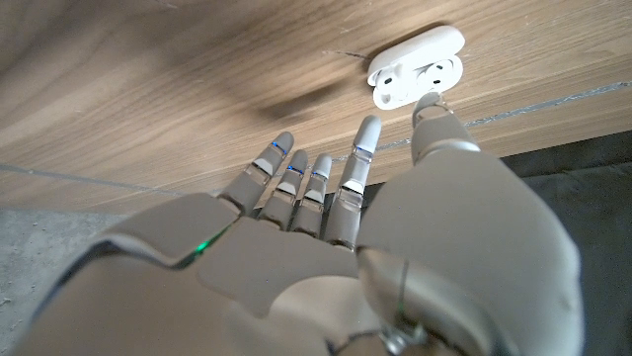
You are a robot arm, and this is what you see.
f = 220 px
Comparing the white earbud case located at (418, 67) with the spot at (105, 20), the object at greater depth is the white earbud case located at (418, 67).
Comparing the spot at (542, 131) with the spot at (163, 56), the object at greater depth is the spot at (542, 131).
Comparing the spot at (232, 120) with the spot at (249, 19), the object at greater depth is the spot at (232, 120).
Comparing the spot at (463, 22) with the spot at (554, 125), the object at greater depth is the spot at (554, 125).
The Euclidean distance from the white earbud case located at (418, 67) to the spot at (163, 56) measures 0.165 metres.
The real-world distance between the spot at (105, 20) and the spot at (542, 131) is approximately 0.519 metres.
A straight line from the spot at (463, 22) to the spot at (554, 125) would be 0.327 metres long.
